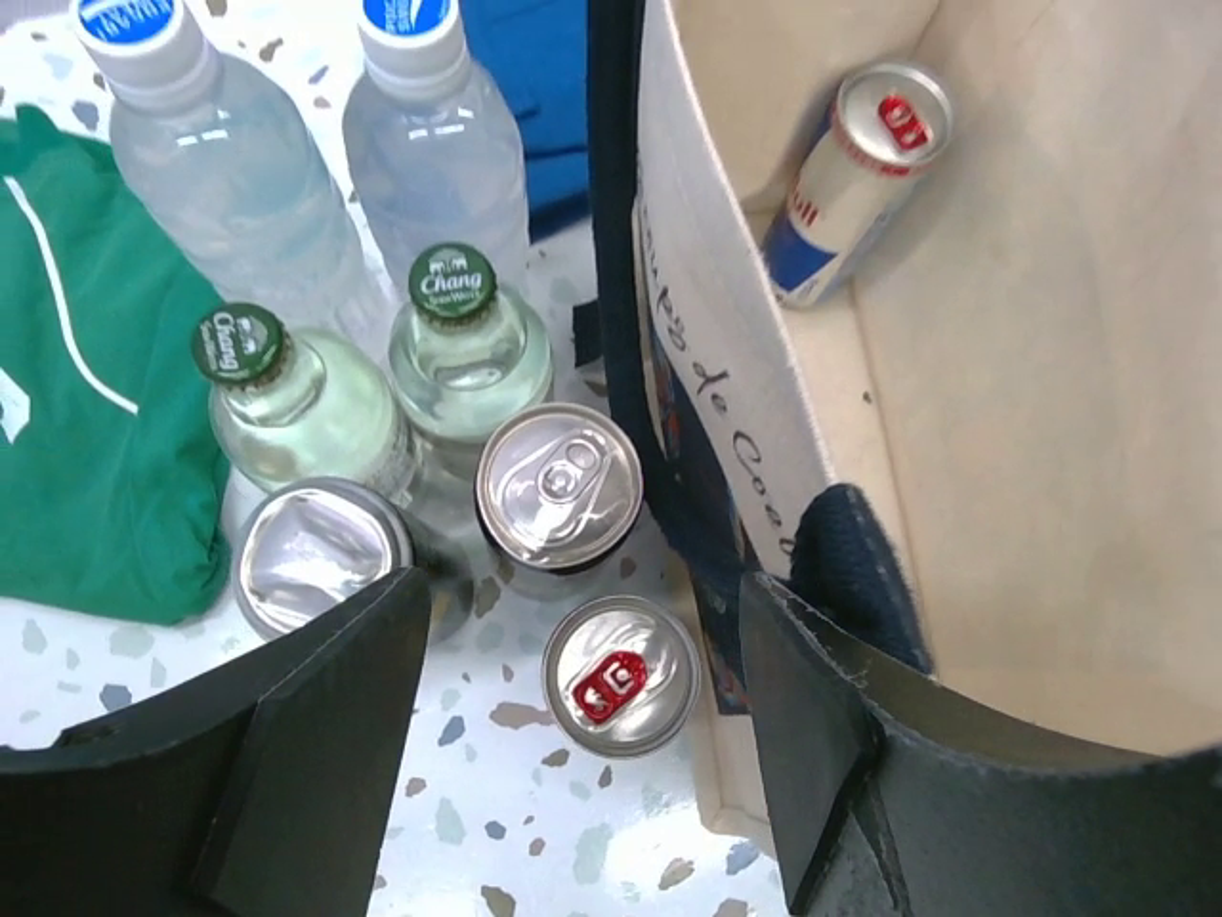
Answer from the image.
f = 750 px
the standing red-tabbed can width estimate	5.1 centimeters
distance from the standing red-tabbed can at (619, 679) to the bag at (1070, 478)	18.6 centimeters
